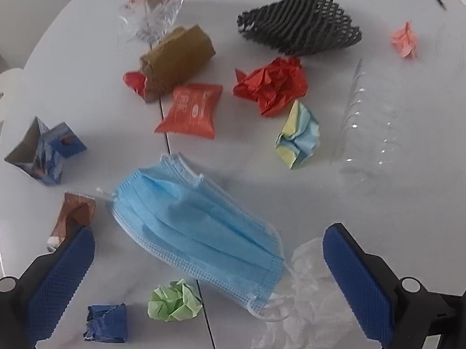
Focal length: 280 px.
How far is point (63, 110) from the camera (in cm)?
31.2
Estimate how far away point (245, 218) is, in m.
0.199
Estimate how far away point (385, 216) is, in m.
0.210
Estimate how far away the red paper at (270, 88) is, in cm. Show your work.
Physical size ≈ 6.6 cm
Opposite edges: (239, 97), (305, 78)
Apparent size = √((305 - 239)² + (97 - 78)²) = 69 px
Depth = focal length × physical size / apparent size = 280 × 6.6 / 69 = 26.8 cm
